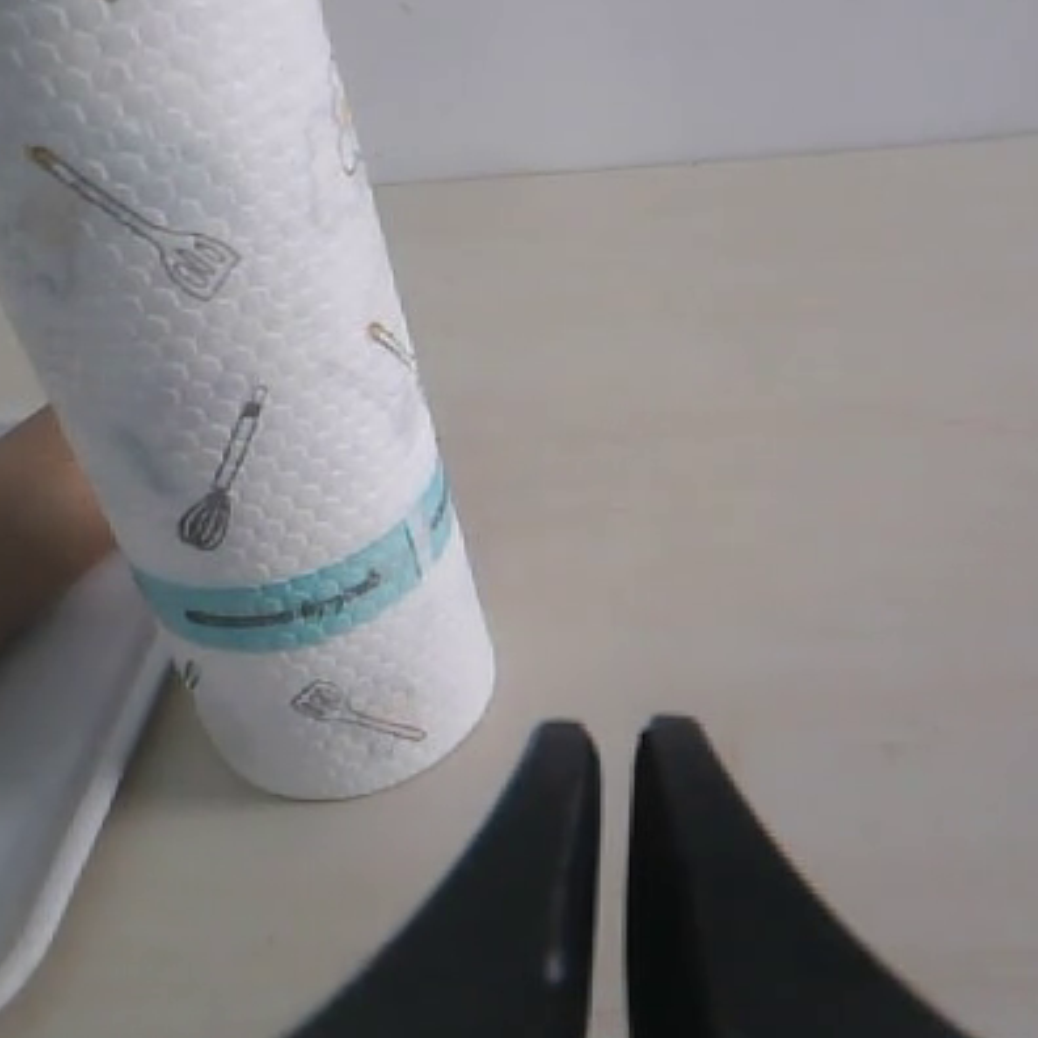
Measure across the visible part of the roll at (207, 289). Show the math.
Actual size: about 7.8 cm
Edges: (38, 371), (376, 208)
Size in pixels = sqrt((376 - 38)^2 + (371 - 208)^2) = 375 px
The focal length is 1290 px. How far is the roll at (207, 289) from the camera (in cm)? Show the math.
Depth = focal length * actual size / size in pixels = 1290 * 7.8 / 375 = 26.8 cm
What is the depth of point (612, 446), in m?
0.466
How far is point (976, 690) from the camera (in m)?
0.354
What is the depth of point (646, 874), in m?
0.102
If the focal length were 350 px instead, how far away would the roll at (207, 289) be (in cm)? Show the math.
Depth = focal length * actual size / size in pixels = 350 * 7.8 / 375 = 7.3 cm
